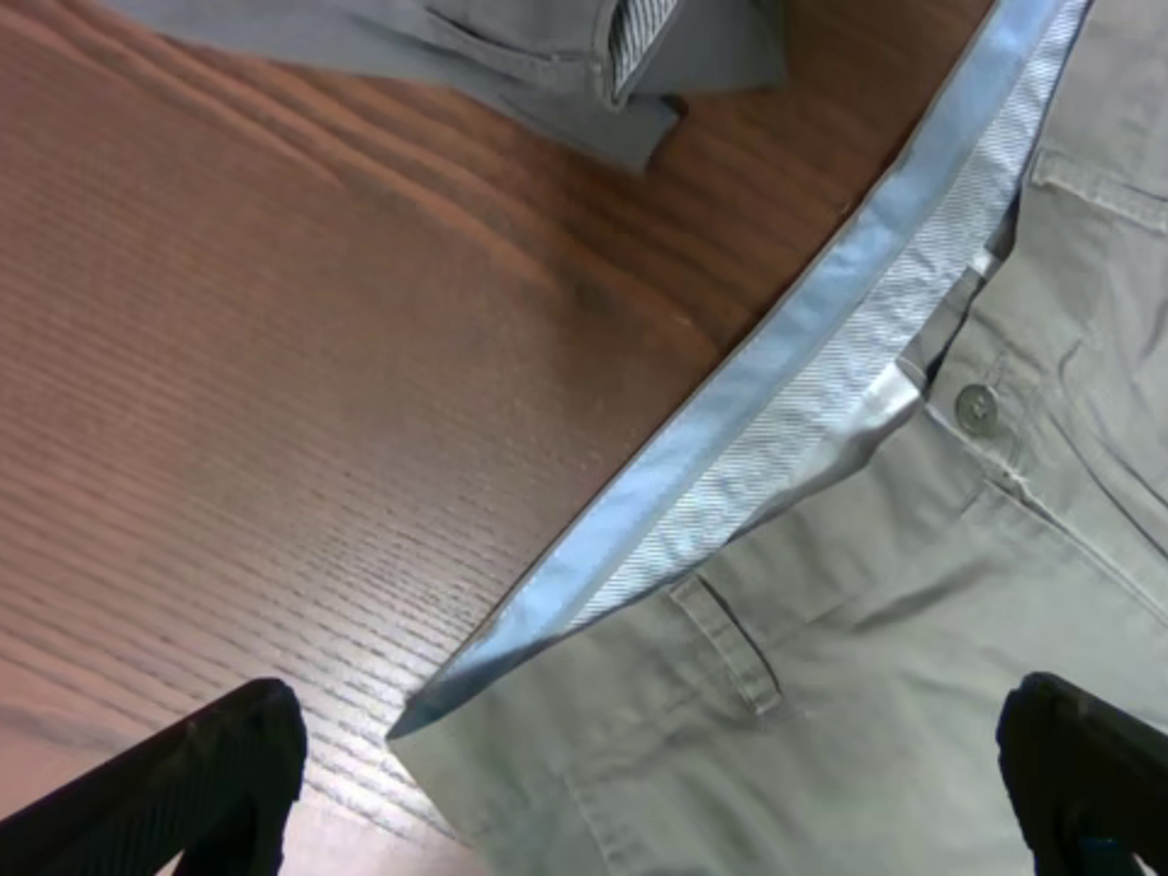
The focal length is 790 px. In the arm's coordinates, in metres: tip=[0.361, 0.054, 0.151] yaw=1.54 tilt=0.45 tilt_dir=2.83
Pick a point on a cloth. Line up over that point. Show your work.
Cloth: pixel (1127, 524)
Where the gripper would land: (587, 532)
Offset right in the picture ≈ 0.190 m
Offset up in the picture ≈ 0.001 m
Picture right, in the arm's axes = (cos(yaw), sin(yaw)) = (cos(1.54), sin(1.54)) = (0.031, 1.000)
Picture up, in the arm's axes = (-sin(yaw), cos(yaw)) = (-1.000, 0.031)
Move = offset right · picture right + offset up · picture up = 0.190 · (0.031, 1.000) + 0.001 · (-1.000, 0.031) = (0.005, 0.190) m
Goal = tip + move = (0.361, 0.054) + (0.005, 0.190) = (0.366, 0.244) m
Distance to move = √(0.005² + 0.190²) = 0.190 m
Lined up to begin with (within 0.02 m)? 0.190 ≥ 0.02, so no
